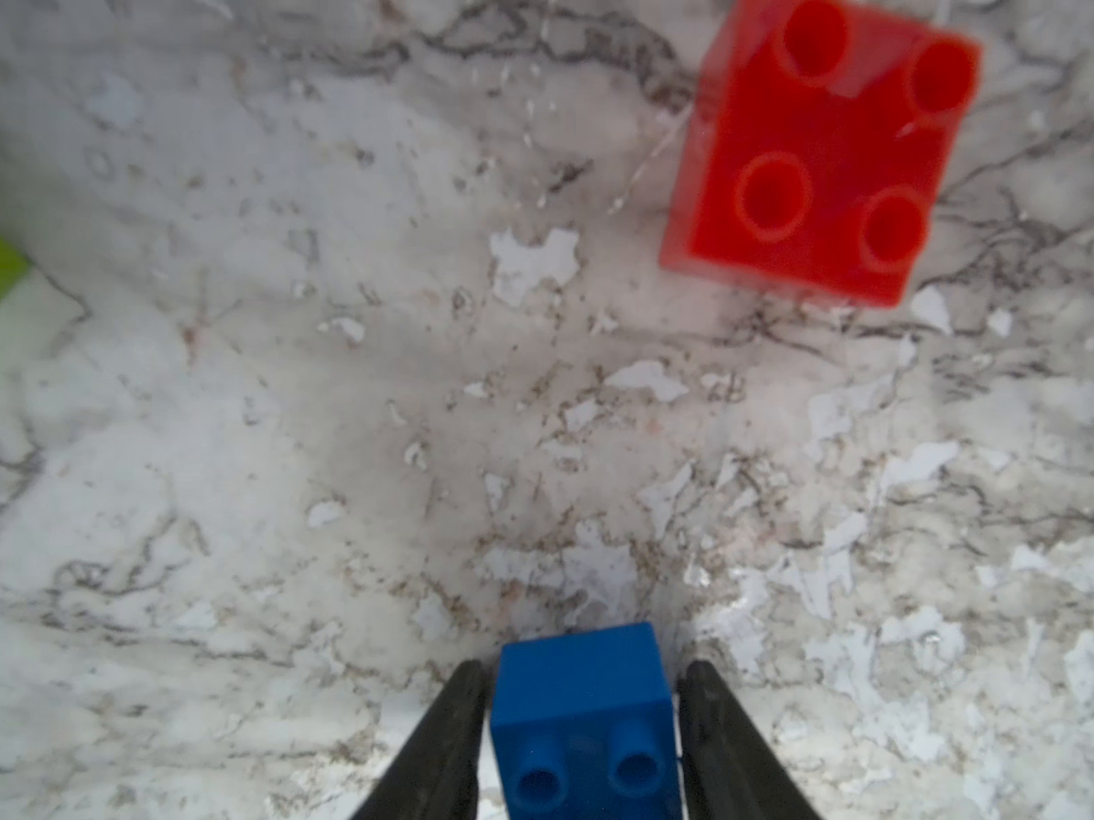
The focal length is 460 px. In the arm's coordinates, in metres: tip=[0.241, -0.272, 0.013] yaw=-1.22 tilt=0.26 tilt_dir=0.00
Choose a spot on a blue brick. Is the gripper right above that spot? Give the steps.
Blue brick: pixel (581, 715)
Where the gripper would land: (580, 678)
Gap right in the image ≈ -0.002 m
Gap up in the image ≈ 0.008 m, after correcting for the viewing angle (in raw pixels, the point is below the landing spot)
Image right, in the arm's axes = (cos(yaw), sin(yaw)) = (cos(-1.22), sin(-1.22)) = (0.344, -0.939)
Image up, in the arm's axes = (-sin(yaw), cos(yaw)) = (0.939, 0.344)
Move = gap right × image right + gap up × image up = -0.002 × (0.344, -0.939) + 0.008 × (0.939, 0.344) = (0.007, 0.005) m
Goal = tip + move = (0.241, -0.272) + (0.007, 0.005) = (0.248, -0.267) m
Length of the move = √(0.007² + 0.005²) = 0.009 m
Lined up (within 0.02 m)? 0.009 < 0.02, so yes
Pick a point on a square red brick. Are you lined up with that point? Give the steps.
Square red brick: pixel (818, 155)
Where the gripper would land: (580, 678)
Gap right in the image ≈ 0.030 m
Gap up in the image ≈ 0.087 m
Image right, in the arm's axes = (cos(yaw), sin(yaw)) = (cos(-1.22), sin(-1.22)) = (0.344, -0.939)
Image up, in the arm's axes = (-sin(yaw), cos(yaw)) = (0.939, 0.344)
Move = gap right × image right + gap up × image up = 0.030 × (0.344, -0.939) + 0.087 × (0.939, 0.344) = (0.092, 0.002) m
Goal = tip + move = (0.241, -0.272) + (0.092, 0.002) = (0.333, -0.270) m
Length of the move = √(0.092² + 0.002²) = 0.092 m
Lined up (within 0.02 m)? 0.092 ≥ 0.02, so no
